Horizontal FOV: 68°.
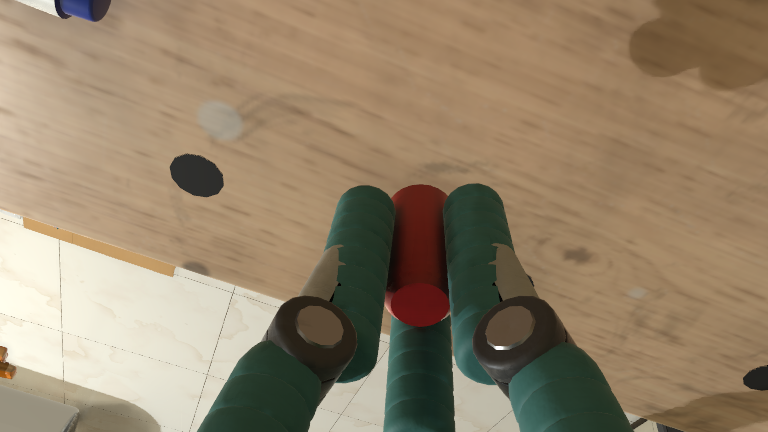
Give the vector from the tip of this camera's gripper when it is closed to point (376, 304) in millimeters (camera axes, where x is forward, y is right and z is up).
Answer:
(-27, -9, -6)

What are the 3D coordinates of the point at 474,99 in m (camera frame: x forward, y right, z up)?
(0.165, 0.026, 0.034)

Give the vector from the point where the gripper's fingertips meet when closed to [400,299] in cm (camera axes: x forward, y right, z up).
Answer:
(-1.3, -0.5, -0.7)

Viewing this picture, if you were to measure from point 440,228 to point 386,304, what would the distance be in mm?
21

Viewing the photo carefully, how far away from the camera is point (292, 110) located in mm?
174

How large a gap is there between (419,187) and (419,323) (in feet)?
0.116

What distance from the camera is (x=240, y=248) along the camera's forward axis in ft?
0.720

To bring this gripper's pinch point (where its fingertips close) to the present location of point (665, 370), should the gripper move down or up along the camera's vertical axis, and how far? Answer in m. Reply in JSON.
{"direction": "down", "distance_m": 0.055}

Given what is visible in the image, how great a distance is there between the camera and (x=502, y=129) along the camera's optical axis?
17.0cm

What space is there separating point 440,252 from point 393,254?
10mm

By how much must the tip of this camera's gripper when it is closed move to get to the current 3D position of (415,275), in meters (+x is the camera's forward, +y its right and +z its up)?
(-0.015, -0.002, -0.002)

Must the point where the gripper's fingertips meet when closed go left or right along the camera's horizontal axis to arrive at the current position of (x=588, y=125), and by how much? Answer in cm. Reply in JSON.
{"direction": "right", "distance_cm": 5.1}

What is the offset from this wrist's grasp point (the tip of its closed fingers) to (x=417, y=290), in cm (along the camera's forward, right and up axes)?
(-1.4, -0.1, -0.5)

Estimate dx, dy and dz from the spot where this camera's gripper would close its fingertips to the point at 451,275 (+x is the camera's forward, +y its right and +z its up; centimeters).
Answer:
(-2.0, 0.5, -0.1)

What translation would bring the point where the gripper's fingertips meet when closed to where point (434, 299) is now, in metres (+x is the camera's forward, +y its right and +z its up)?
(-0.013, 0.002, -0.007)

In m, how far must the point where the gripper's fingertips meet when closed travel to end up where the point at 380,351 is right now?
1.710

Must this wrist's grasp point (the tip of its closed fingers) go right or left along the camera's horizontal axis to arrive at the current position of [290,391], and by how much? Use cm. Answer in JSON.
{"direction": "left", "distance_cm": 2.1}

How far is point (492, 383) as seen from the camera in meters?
0.097

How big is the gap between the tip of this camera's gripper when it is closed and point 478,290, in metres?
0.031

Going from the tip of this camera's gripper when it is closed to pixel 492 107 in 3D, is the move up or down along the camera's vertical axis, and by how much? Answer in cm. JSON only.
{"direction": "up", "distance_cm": 4.2}
